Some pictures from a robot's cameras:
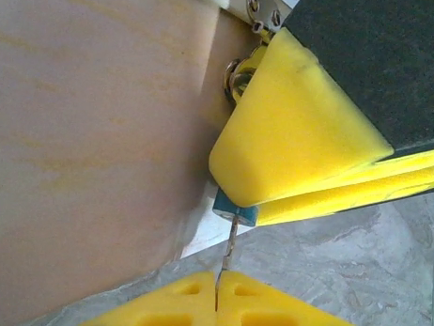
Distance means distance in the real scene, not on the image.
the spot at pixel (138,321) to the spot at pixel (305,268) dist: 10.4 in
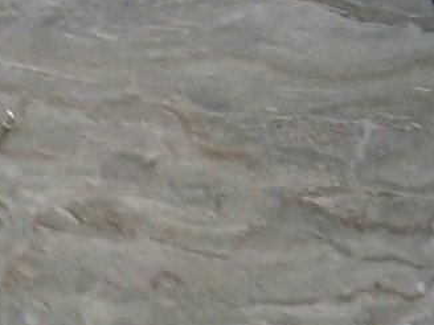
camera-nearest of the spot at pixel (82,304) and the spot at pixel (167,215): the spot at pixel (82,304)
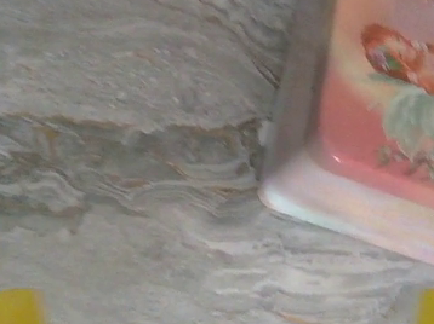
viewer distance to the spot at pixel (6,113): 10.3 in
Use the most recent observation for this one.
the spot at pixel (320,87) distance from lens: 8.8 in
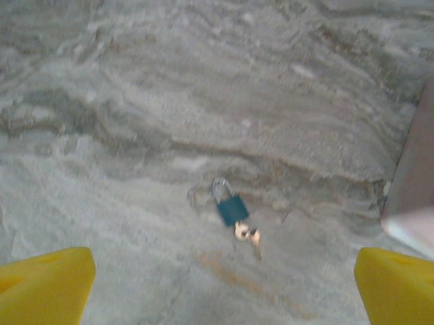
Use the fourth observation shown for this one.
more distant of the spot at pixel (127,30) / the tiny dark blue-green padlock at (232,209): the spot at pixel (127,30)
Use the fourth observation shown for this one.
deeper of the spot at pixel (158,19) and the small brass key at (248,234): the spot at pixel (158,19)
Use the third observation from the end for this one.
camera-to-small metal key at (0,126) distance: 12.0 in
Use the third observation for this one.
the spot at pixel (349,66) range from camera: 9.0 in
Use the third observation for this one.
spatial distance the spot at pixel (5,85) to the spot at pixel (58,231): 3.5 in
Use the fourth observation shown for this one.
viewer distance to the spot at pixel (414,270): 2.8 in
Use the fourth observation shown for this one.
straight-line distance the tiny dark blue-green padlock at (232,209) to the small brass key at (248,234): 1.2 in
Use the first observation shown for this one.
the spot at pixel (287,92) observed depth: 3.2 in
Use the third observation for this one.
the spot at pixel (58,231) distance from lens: 9.7 in
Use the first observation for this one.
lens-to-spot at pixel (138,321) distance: 2.8 in
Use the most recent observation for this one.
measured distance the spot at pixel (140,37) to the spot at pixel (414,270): 14.2 in
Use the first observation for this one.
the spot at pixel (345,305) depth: 12.0 in
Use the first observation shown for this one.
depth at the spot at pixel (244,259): 11.3 in
